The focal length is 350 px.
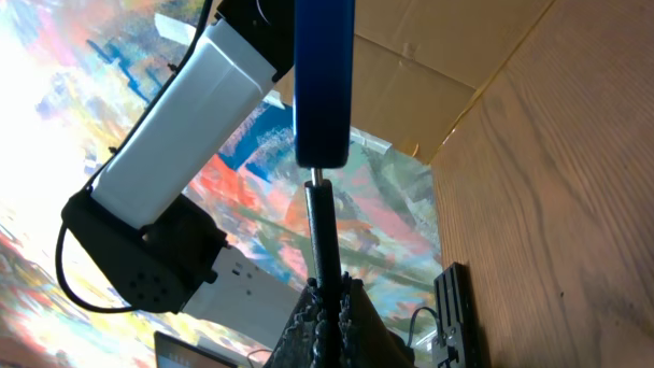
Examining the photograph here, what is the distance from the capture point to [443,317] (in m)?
0.513

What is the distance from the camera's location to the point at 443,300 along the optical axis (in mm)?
533

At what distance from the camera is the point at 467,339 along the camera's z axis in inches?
17.74

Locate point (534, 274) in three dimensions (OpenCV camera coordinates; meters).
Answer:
(0.247, 0.108, 0.416)

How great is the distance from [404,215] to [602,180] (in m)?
0.647

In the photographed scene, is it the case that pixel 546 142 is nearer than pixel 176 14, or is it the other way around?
pixel 546 142

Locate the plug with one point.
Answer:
[321,224]

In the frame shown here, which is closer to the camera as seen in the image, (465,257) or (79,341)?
(465,257)

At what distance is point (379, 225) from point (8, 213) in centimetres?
142.8

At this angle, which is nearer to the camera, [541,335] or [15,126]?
[541,335]

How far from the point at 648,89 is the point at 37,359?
336.3 cm

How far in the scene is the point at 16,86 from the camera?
93.4 centimetres

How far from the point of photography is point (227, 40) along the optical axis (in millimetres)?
216

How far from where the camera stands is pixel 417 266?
1134 millimetres

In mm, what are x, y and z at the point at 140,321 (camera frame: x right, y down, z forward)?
(-946, 695, 1745)

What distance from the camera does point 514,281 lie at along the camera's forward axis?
0.442m

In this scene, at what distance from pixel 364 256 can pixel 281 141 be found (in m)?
0.480

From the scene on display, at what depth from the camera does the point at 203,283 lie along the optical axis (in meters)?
0.314
